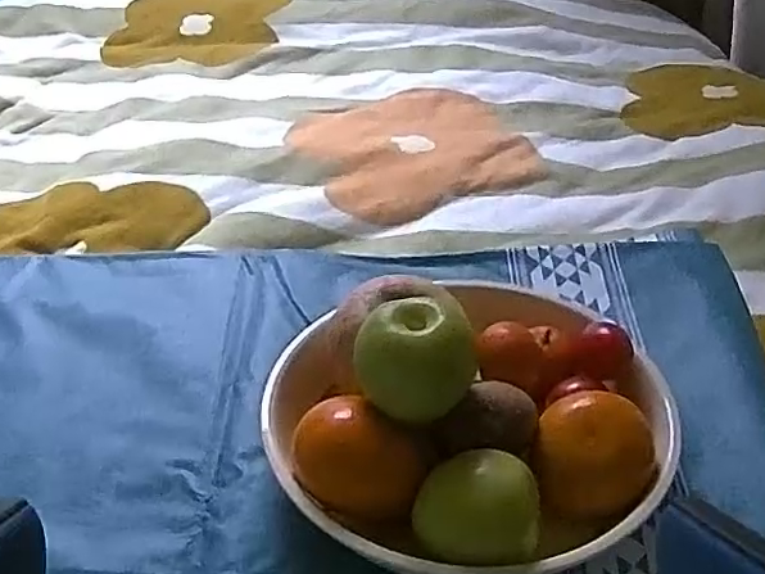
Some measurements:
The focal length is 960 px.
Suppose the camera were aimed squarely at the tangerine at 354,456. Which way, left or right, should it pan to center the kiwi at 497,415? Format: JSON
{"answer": "right"}
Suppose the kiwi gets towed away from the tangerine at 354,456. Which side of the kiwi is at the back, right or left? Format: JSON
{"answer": "left"}
